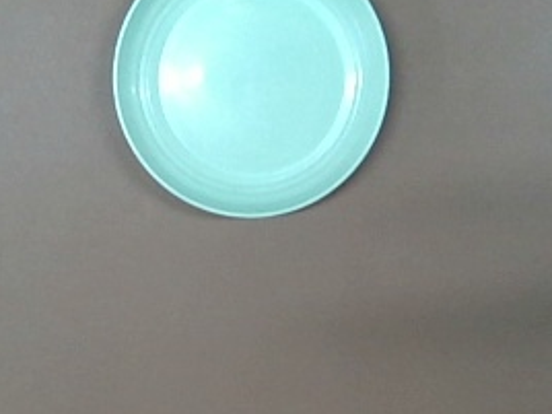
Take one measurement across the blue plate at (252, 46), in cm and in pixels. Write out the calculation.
True size ~ 19.8 cm
Edge pixels: (114, 77), (388, 77)
Size in the image = 388 - 114 = 274 px
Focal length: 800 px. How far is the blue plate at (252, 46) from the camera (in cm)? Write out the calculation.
Depth = focal length * true size / size in the image = 800 * 19.8 / 274 = 57.8 cm
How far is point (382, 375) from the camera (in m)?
0.636
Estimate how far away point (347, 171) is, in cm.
58.6
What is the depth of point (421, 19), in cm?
59.0
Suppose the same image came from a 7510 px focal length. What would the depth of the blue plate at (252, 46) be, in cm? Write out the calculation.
Depth = focal length * true size / size in the image = 7510 * 19.8 / 274 = 542.7 cm
